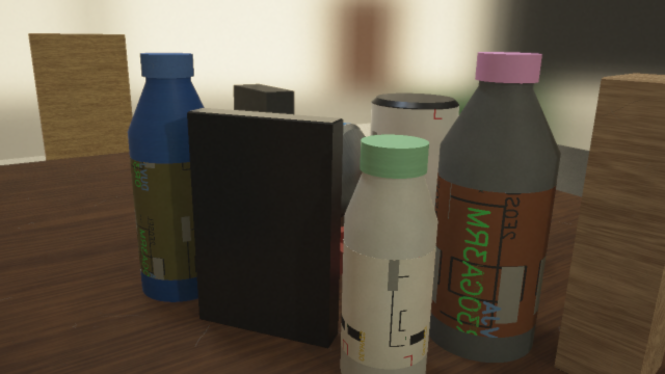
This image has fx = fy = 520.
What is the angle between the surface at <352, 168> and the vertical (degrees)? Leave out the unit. 0
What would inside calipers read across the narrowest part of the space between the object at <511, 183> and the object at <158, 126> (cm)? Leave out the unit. 14
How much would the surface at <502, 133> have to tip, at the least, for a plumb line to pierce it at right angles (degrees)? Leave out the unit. 62
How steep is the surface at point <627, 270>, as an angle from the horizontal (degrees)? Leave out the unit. 90
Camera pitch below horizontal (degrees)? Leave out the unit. 17
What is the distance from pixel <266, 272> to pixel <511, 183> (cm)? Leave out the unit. 13
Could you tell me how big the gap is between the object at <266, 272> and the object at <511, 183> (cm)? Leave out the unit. 5
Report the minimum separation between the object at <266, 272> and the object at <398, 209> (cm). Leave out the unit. 1
